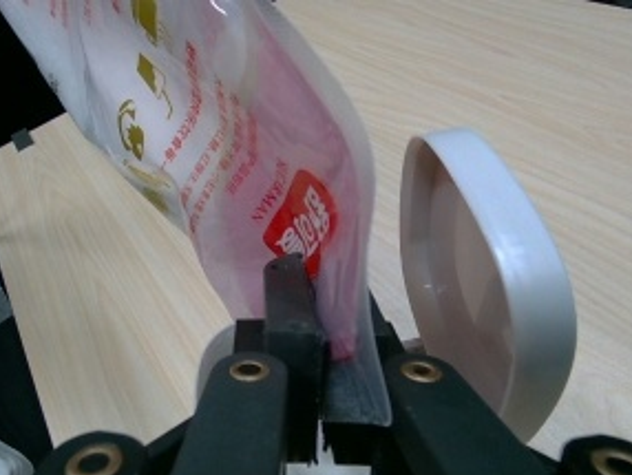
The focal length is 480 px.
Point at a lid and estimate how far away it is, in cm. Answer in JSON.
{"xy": [509, 290], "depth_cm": 8.8}
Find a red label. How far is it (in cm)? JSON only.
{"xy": [301, 228], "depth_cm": 10.7}
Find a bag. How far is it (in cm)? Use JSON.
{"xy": [197, 89], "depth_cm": 12.1}
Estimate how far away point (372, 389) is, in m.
0.076
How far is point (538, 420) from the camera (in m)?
0.091
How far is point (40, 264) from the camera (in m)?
0.409
